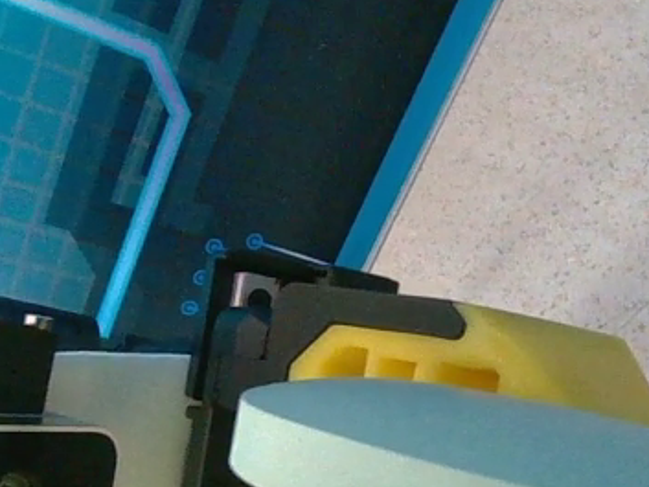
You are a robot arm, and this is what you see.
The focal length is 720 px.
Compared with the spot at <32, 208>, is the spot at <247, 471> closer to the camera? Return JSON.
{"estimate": true}
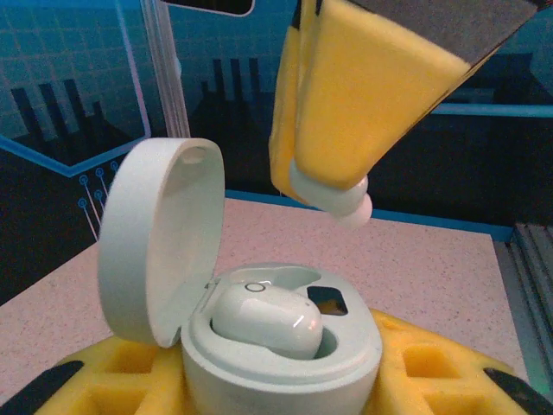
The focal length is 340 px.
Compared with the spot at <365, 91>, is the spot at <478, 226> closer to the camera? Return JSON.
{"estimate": false}
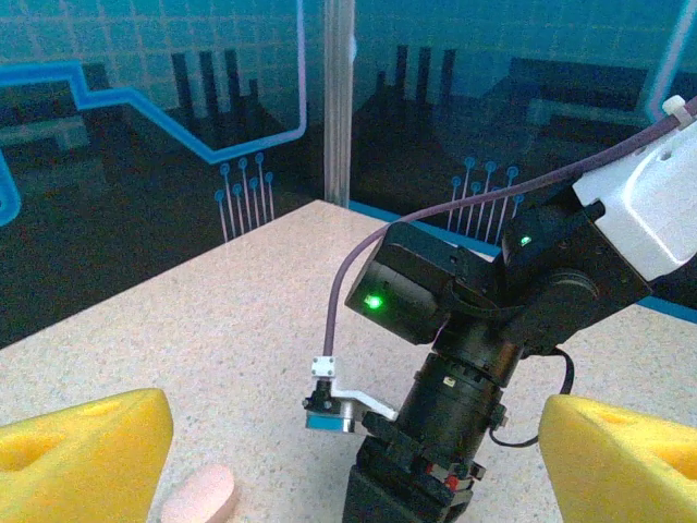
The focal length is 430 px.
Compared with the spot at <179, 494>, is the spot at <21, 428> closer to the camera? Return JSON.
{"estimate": true}
